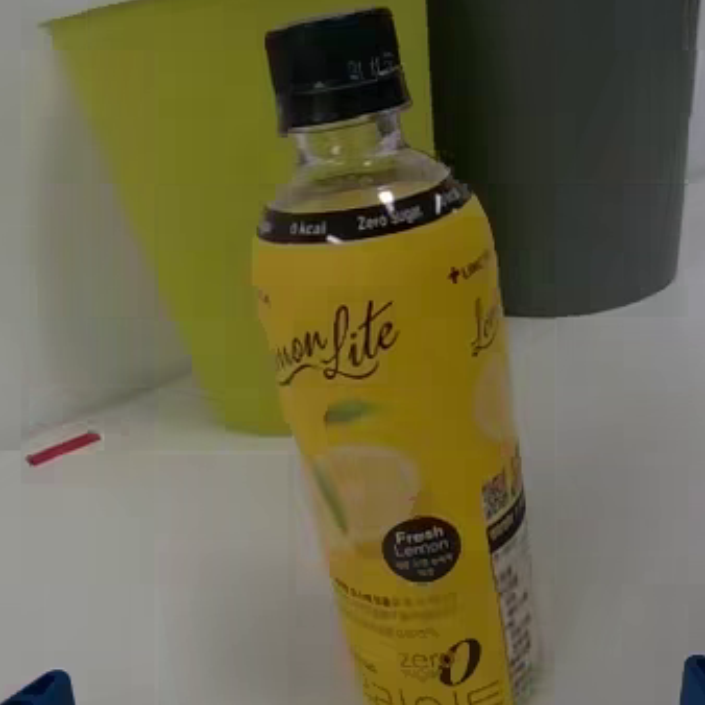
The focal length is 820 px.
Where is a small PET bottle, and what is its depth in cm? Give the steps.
Position in the image: (401, 430)
Edges: (282, 402), (507, 355)
Span in pixels = √((507 − 282)² + (402 − 355)²) = 230 px
Physical span ≈ 6.0 cm
Depth = focal length × physical span ÷ span in pixels = 820 × 6.0 ÷ 230 = 21.4 cm
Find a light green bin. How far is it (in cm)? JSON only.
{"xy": [234, 180], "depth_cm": 38.8}
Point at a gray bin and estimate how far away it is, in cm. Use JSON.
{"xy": [568, 96], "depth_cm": 47.6}
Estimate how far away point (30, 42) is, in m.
0.469
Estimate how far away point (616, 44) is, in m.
0.461
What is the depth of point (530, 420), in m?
0.440
